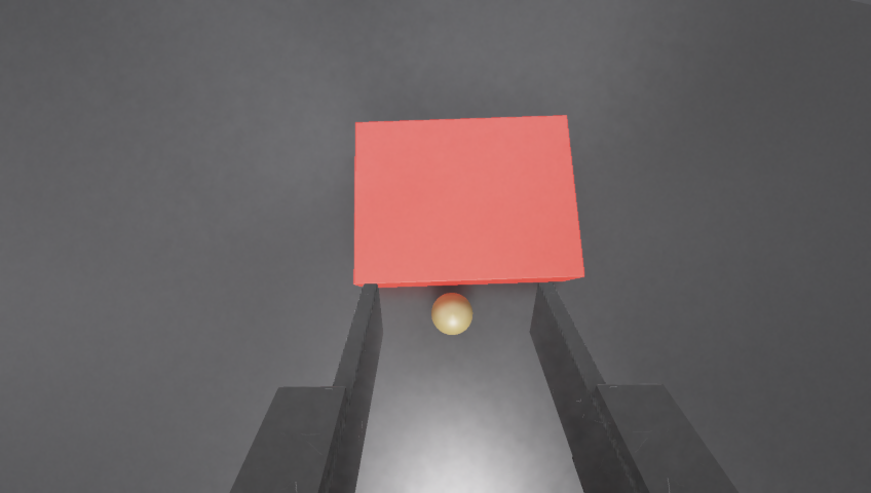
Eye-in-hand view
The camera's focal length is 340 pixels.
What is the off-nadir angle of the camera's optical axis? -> 10°
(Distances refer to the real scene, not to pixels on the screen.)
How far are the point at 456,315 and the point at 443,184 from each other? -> 121 mm
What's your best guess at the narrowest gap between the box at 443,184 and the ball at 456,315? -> 9 mm
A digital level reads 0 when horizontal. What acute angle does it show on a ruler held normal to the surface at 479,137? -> 90°
